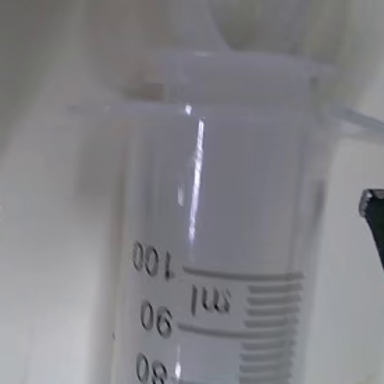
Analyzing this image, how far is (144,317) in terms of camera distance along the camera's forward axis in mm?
113

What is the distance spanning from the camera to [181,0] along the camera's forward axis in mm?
113

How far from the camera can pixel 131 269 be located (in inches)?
4.59

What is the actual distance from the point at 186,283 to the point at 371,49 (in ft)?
0.212

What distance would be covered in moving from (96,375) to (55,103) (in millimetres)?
61

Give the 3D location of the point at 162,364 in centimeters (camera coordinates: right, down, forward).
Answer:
(-0.6, 3.4, 11.1)

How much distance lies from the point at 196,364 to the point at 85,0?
0.251 ft

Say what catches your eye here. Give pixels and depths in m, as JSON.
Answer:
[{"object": "syringe", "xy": [238, 296], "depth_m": 0.109}]

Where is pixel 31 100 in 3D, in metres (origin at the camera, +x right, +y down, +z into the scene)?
(-0.034, -0.019, 0.112)

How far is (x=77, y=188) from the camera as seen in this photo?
116mm

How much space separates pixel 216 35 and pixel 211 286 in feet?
0.166

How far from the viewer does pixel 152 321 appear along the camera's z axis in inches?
4.42

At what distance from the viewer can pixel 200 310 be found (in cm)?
10.8

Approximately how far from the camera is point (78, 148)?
0.376ft

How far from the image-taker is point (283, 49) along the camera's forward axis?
0.118m
